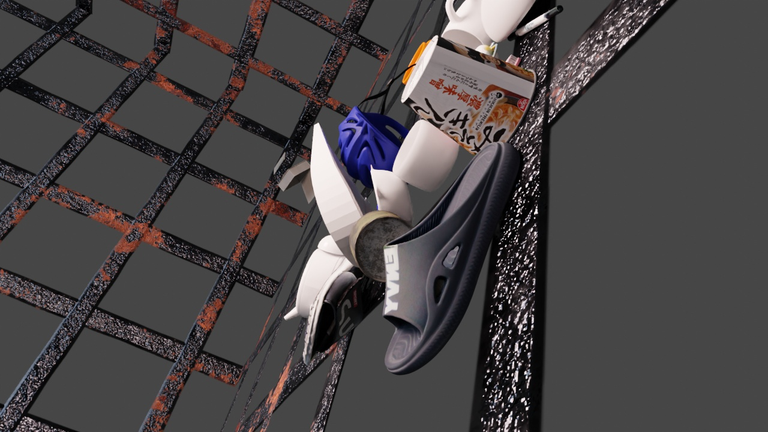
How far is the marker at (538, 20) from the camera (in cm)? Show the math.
Opposite edges: (508, 39), (562, 7)
Actual size across the line of sight ≈ 8.3 cm
Size in pixels = sqrt((562 - 508)^2 + (39 - 7)^2) = 63 px
Focal length ≈ 550 px
Distance from the camera = focal length * actual size / size in pixels = 550 * 8.3 / 63 = 72.5 cm
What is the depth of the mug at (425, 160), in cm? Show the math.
Opposite edges: (439, 129), (408, 184)
Actual size across the line of sight ≈ 9.4 cm
Size in pixels = sqrt((439 - 408)^2 + (184 - 129)^2) = 63 px
Distance from the camera = focal length * actual size / size in pixels = 550 * 9.4 / 63 = 82.1 cm
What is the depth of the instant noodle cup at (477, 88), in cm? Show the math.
Opposite edges: (404, 75), (522, 119)
Actual size across the line of sight ≈ 15.0 cm
Size in pixels = sqrt((522 - 404)^2 + (119 - 75)^2) = 126 px
Distance from the camera = focal length * actual size / size in pixels = 550 * 15.0 / 126 = 65.5 cm
